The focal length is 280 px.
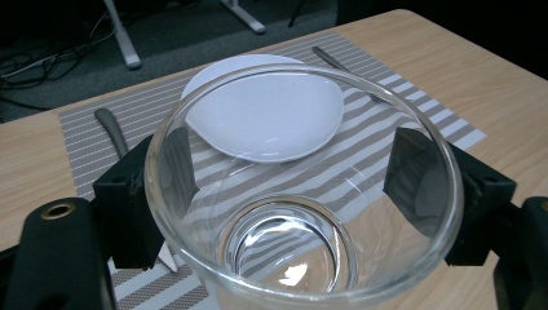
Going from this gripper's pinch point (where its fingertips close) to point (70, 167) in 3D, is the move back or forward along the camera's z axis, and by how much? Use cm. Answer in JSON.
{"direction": "forward", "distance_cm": 18.7}

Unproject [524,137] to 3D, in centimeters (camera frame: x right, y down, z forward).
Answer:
(32.1, -2.3, 35.8)

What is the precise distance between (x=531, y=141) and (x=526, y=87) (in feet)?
0.42

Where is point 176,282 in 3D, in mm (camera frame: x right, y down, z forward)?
(-80, 104, 228)

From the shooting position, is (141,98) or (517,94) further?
(517,94)

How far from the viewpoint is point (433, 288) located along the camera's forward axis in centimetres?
23.5

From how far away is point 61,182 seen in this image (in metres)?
0.28

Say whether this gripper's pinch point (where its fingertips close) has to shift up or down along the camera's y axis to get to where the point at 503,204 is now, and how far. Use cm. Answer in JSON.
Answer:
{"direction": "down", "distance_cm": 1.8}

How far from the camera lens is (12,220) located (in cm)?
25.6

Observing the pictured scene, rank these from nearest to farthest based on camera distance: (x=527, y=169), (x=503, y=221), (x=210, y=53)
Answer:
(x=503, y=221)
(x=527, y=169)
(x=210, y=53)

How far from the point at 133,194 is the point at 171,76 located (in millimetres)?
367

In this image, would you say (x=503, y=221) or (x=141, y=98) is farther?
(x=141, y=98)

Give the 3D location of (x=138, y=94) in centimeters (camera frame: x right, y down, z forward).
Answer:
(-17.9, -8.0, 37.0)

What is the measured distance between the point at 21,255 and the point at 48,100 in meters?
1.74

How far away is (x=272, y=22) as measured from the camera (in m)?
1.98

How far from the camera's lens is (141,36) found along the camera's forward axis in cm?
178.2

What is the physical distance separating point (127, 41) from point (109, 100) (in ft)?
5.20

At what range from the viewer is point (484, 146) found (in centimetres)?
34.2

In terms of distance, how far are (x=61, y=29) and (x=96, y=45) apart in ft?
0.68

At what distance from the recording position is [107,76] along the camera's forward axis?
1514mm

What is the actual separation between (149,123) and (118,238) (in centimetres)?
29.2

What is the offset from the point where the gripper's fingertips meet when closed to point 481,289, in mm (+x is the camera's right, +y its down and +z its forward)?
(171, 119, 128)

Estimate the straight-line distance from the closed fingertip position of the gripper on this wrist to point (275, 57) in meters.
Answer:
0.33

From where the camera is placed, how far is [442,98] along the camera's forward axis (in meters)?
0.40

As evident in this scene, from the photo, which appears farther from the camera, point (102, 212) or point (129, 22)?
point (129, 22)

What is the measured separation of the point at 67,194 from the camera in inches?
10.80

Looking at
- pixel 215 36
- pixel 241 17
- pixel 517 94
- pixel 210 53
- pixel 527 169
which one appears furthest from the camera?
pixel 241 17
